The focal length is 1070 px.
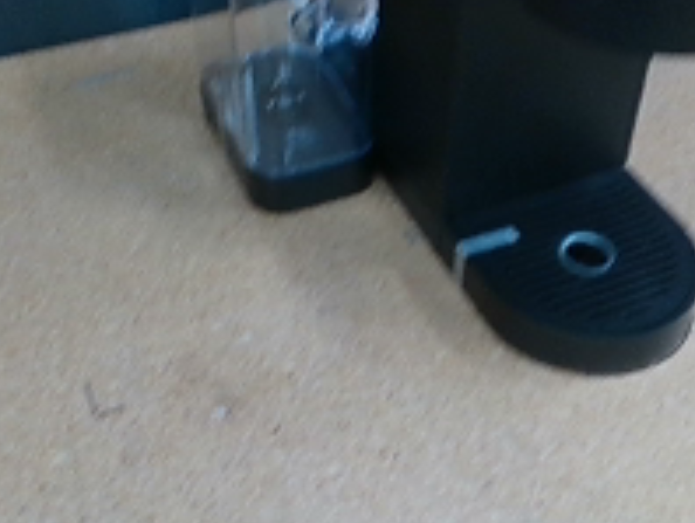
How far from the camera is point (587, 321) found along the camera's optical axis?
51.8cm

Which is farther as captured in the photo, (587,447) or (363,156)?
(363,156)

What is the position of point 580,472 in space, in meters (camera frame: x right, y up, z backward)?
(0.106, -0.096, -0.493)

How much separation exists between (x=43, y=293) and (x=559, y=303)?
26.5 centimetres

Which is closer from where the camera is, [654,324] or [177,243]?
[654,324]

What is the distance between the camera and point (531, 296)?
1.737ft

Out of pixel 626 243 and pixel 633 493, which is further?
pixel 626 243

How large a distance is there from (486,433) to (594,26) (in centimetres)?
20.6

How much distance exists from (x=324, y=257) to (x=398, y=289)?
0.046 meters

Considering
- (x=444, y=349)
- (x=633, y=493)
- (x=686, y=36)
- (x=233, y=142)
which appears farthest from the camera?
(x=233, y=142)

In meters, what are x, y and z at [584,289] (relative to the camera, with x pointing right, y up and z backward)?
(0.118, -0.014, -0.533)

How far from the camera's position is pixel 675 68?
0.713 metres

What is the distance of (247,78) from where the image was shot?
21.39 inches

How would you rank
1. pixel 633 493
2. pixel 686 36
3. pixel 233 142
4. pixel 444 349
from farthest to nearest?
pixel 233 142 → pixel 444 349 → pixel 633 493 → pixel 686 36

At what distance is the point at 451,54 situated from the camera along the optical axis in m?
0.493

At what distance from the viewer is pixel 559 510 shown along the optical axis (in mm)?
479

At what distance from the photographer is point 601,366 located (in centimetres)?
52.5

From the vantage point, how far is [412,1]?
0.511m

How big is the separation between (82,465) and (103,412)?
0.029m

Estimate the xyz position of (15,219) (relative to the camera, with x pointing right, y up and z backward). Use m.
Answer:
(-0.184, 0.024, -0.607)

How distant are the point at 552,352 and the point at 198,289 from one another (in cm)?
18.7

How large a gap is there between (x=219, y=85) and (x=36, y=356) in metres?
0.176

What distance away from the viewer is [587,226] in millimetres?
564
